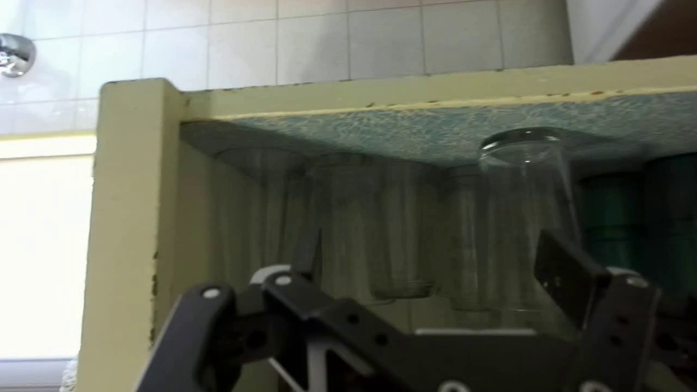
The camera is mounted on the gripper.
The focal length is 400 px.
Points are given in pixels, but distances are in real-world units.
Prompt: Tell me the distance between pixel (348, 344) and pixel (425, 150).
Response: 11.5 inches

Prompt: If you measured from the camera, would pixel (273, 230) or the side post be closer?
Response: The side post

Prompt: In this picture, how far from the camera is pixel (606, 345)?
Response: 3.3 inches

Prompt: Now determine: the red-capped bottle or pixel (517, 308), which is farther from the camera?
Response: Can't see any red-capped bottle

